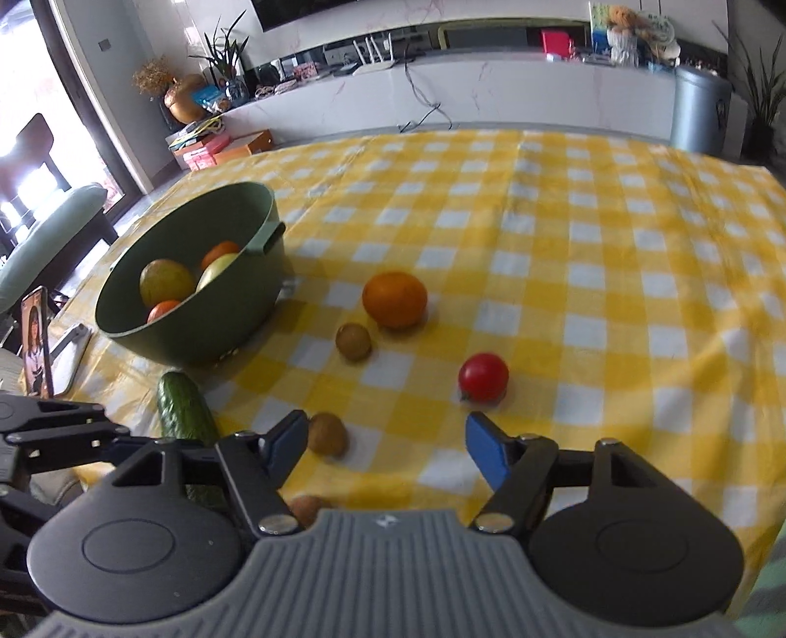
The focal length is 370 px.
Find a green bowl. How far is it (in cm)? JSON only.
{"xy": [236, 314], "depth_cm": 25.1}
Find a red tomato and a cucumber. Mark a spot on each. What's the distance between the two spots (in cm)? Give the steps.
Red tomato: at (483, 377), depth ≈ 19.9 cm
Cucumber: at (186, 412), depth ≈ 21.9 cm
Gap in the image plane ≈ 19.1 cm
Depth gap = 21.9 − 19.9 = 2.0 cm
Straight-line distance = √(gap in the image plane² + depth gap²) = √(19.1² + 2.0²) = 19.2 cm
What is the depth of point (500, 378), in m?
0.198
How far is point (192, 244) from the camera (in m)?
0.354
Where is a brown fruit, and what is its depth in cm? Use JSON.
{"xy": [328, 434], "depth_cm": 20.0}
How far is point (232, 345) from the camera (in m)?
0.271
